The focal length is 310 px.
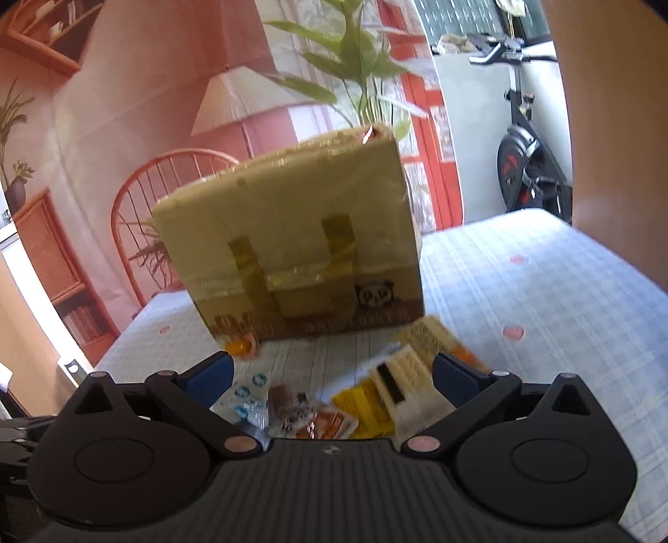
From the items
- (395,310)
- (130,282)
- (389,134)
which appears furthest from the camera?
(130,282)

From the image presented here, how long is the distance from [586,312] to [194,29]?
33.72 inches

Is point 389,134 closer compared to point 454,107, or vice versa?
point 389,134

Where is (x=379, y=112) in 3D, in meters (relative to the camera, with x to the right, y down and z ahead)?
(0.109, -0.378, 0.637)

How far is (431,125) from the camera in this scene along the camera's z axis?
670 millimetres

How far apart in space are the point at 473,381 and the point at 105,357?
2.123 feet

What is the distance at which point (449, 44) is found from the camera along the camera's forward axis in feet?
3.991

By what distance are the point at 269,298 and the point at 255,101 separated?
1.552 ft

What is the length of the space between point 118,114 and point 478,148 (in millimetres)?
1609

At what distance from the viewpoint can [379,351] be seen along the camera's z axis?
0.332 meters

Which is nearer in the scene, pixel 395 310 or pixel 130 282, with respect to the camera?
pixel 395 310

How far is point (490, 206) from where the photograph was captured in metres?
1.558

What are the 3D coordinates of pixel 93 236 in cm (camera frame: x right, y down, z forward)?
(-60.1, -10.5, 61.2)

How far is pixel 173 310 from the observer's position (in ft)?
1.895

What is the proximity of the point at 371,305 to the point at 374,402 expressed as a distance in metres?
0.118

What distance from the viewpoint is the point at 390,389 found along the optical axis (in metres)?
0.249

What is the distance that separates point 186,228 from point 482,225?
49.0 cm

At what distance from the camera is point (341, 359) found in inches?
13.34

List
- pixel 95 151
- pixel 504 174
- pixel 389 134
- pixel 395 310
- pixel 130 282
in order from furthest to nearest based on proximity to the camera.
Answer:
pixel 504 174 → pixel 130 282 → pixel 95 151 → pixel 395 310 → pixel 389 134

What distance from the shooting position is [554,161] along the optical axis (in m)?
0.903

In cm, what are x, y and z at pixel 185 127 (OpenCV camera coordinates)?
(-32.1, -33.0, 57.1)

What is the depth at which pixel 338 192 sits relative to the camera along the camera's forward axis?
0.933 ft

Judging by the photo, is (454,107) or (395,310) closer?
(395,310)
